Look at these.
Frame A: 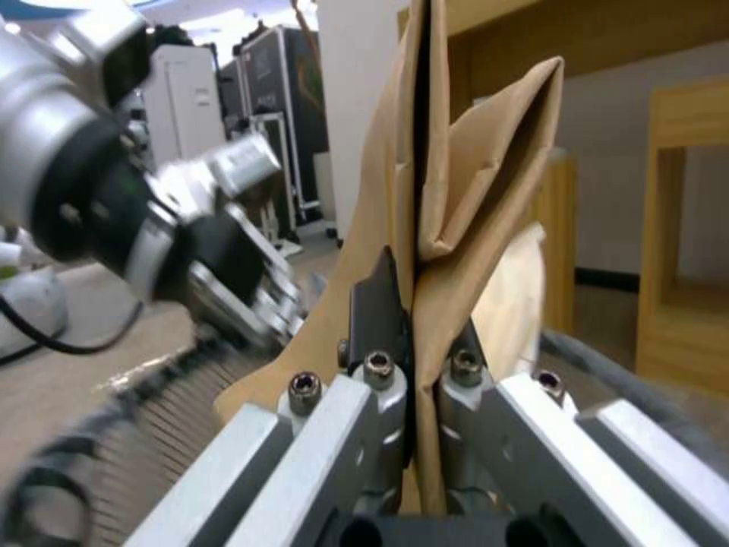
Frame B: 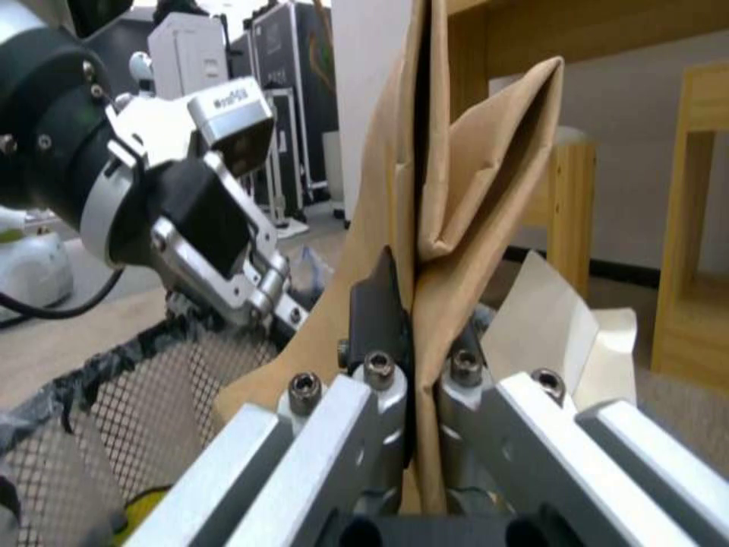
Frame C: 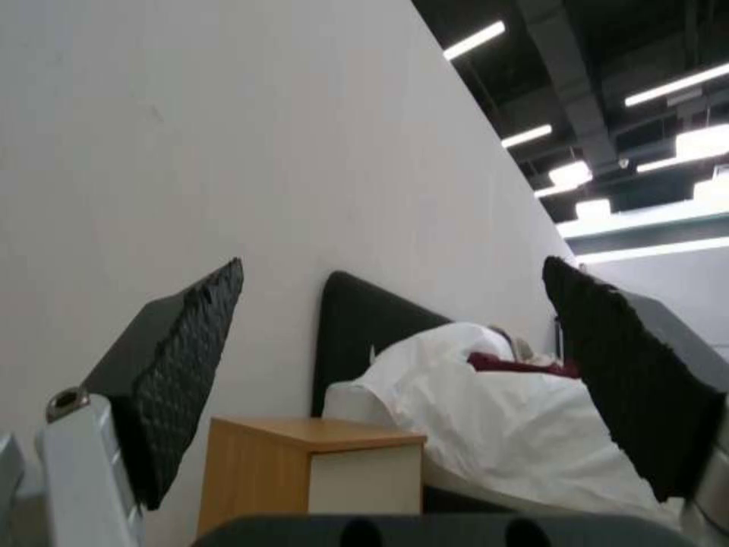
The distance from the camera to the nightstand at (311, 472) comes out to 0.62 m.
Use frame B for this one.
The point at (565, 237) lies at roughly 0.86 m from the camera.
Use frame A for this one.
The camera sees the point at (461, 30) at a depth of 1.06 m.
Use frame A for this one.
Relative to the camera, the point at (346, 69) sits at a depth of 2.15 m.
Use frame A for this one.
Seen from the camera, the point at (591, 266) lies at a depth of 1.38 m.
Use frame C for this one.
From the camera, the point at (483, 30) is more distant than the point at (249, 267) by 2.70 m.
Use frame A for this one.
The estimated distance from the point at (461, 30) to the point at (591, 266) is 0.82 m.
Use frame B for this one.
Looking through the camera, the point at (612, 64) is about 1.22 m away.
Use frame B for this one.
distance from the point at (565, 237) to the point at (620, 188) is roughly 0.60 m
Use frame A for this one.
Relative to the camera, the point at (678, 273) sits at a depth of 1.18 m.
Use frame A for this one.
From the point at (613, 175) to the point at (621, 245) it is 0.18 m.
